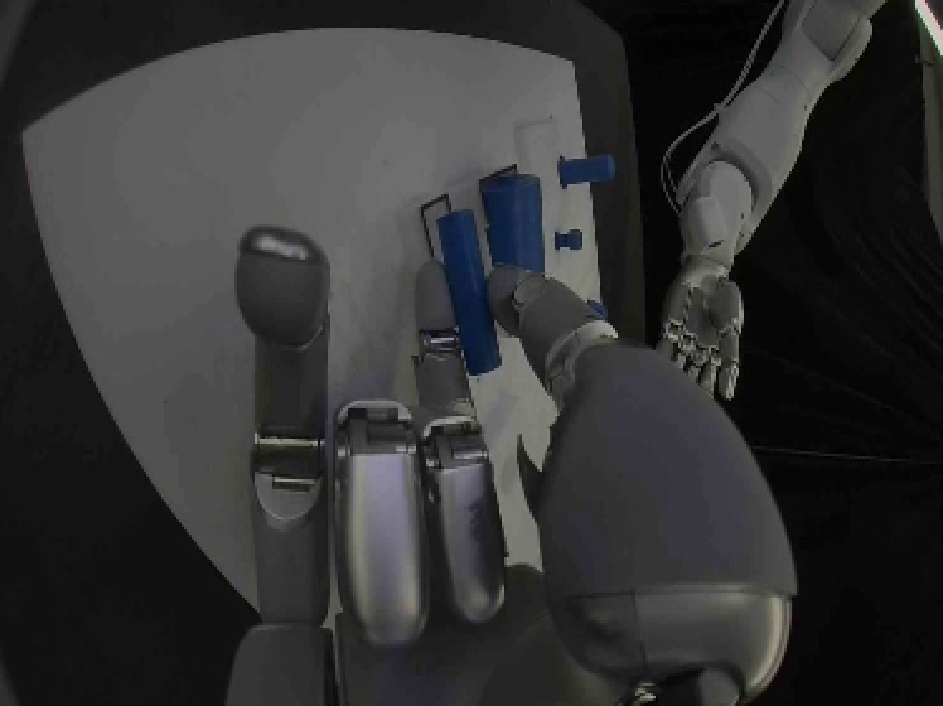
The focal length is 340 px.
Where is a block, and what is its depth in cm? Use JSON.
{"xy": [515, 223], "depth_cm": 15.0}
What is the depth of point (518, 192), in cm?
14.4
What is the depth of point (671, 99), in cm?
98.3
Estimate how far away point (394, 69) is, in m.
0.118
